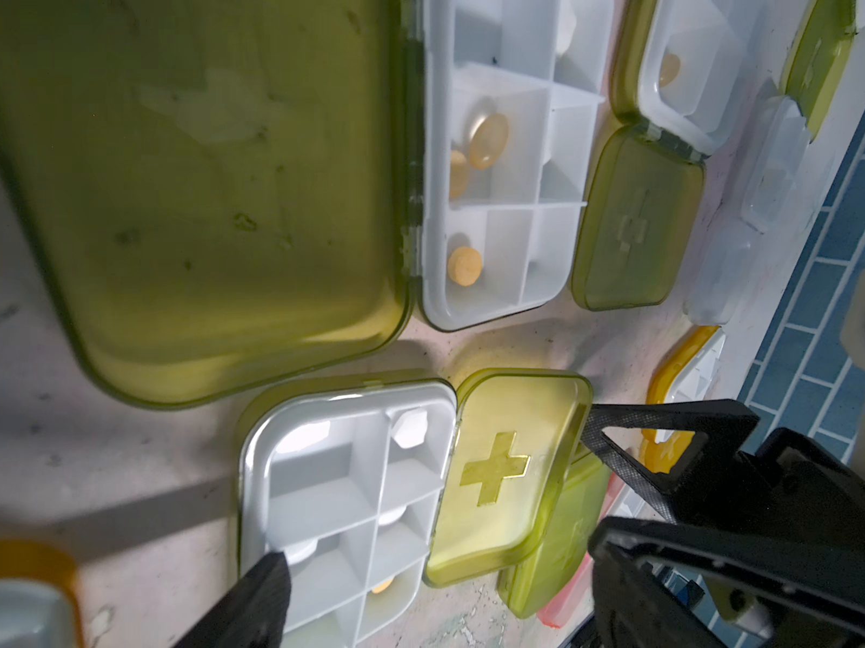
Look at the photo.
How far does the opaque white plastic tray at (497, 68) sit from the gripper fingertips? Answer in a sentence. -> I'd put it at 11.1 cm.
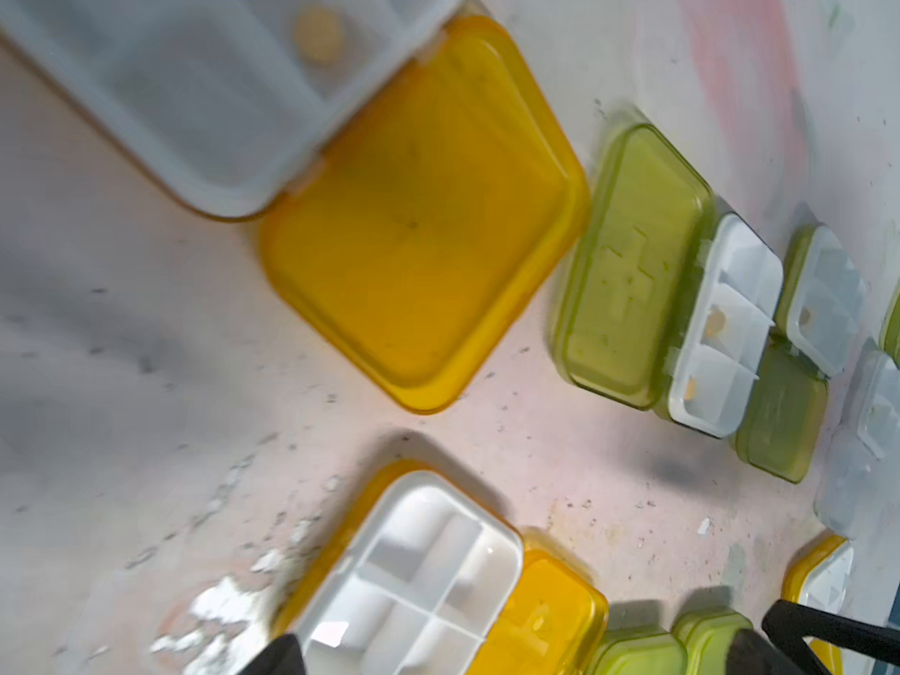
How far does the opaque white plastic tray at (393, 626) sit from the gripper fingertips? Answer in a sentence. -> I'd put it at 8.6 cm.
